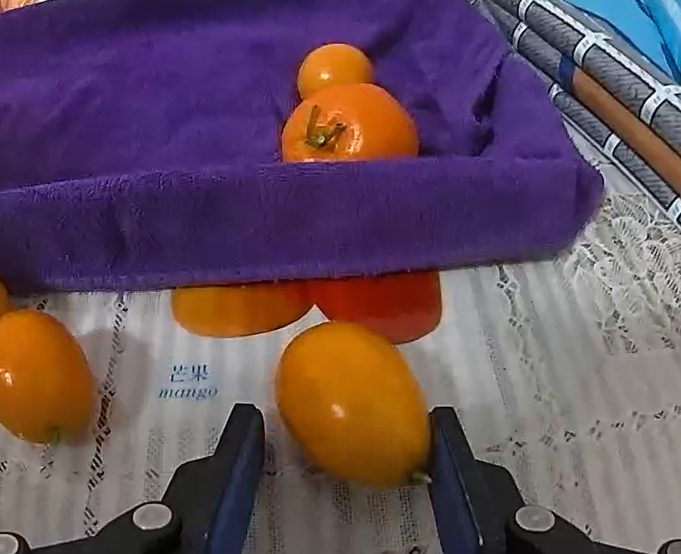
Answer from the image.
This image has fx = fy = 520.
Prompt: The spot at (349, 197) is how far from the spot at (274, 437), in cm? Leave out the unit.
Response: 6.7

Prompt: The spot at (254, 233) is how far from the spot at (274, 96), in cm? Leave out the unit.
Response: 9.8

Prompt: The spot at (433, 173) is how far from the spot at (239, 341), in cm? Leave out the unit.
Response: 7.2

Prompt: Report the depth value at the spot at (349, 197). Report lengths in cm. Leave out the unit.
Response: 14.0

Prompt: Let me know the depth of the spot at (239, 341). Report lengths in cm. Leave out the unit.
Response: 14.5

